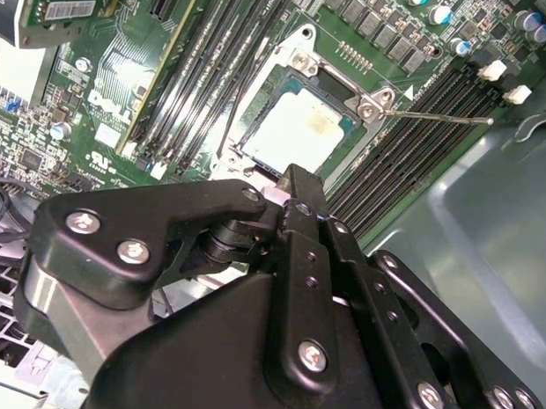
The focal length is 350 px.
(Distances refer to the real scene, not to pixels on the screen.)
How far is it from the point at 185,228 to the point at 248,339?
1.44 inches

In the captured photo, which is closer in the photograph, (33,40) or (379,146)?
(33,40)

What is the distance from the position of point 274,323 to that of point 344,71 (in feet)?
0.52

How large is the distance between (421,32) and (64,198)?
0.18 meters

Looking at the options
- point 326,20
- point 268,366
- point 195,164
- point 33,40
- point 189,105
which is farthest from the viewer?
point 195,164

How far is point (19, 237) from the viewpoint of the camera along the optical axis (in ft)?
0.78

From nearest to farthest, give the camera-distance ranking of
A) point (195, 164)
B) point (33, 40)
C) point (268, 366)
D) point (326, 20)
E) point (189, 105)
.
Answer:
point (268, 366) < point (33, 40) < point (326, 20) < point (189, 105) < point (195, 164)

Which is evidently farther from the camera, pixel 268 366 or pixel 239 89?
pixel 239 89

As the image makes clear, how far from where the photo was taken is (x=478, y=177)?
201 mm

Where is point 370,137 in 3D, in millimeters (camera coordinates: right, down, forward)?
(58, -40, 208)

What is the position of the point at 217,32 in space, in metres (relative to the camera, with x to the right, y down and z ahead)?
(-0.029, -0.091, 0.182)

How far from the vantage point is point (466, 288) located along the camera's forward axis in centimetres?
16.6

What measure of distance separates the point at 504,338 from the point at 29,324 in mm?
162

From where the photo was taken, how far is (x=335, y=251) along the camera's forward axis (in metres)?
0.11

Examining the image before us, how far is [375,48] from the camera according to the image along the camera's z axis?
0.605 feet

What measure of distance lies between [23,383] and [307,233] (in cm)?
22.9

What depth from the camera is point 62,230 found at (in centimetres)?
6.5

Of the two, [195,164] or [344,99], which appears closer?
[344,99]

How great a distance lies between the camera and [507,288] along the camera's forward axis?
148mm

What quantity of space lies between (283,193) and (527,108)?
6.01 inches

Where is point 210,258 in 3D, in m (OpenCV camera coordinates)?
(-0.020, 0.017, 0.110)

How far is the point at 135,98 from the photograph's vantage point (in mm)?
203

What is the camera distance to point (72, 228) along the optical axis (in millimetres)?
67
